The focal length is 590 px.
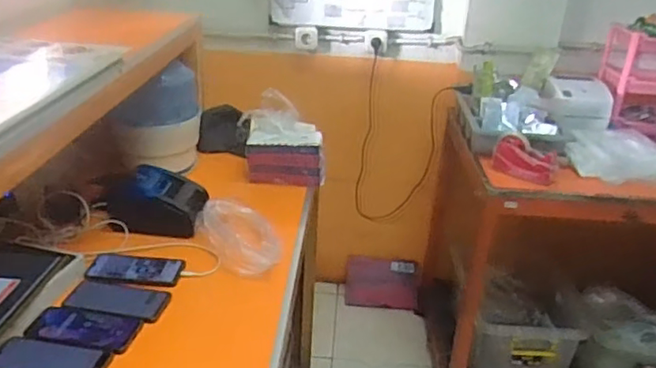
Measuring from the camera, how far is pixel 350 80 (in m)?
2.108

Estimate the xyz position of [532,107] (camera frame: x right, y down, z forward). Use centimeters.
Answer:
(56.2, -21.2, 162.8)

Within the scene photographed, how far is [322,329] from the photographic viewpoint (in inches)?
87.87

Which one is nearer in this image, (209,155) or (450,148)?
(209,155)

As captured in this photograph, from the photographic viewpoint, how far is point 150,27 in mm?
1481

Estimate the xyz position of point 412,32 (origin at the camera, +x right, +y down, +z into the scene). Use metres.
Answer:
(0.287, -0.512, 2.002)

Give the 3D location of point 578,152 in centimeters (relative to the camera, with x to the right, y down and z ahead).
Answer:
(68.4, -8.5, 161.9)

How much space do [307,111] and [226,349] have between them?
1.413 meters

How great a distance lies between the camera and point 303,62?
2.155 metres

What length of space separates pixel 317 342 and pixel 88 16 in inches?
53.14

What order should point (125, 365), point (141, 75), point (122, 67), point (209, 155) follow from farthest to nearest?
point (209, 155), point (141, 75), point (122, 67), point (125, 365)

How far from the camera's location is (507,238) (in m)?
1.804

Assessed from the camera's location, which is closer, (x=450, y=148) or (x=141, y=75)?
(x=141, y=75)

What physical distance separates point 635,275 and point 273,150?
4.373 feet

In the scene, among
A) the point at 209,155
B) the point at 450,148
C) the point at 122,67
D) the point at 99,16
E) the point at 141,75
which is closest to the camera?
the point at 122,67

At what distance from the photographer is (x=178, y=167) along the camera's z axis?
59.11 inches

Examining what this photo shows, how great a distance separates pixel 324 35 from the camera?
2.082 metres

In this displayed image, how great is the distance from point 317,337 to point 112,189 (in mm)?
1086

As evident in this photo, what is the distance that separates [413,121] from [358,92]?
223 millimetres

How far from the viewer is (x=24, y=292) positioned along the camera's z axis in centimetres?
98.7

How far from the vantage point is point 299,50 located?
6.579 feet

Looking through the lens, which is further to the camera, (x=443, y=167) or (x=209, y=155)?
(x=443, y=167)

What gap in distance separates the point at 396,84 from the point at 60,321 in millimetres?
1413
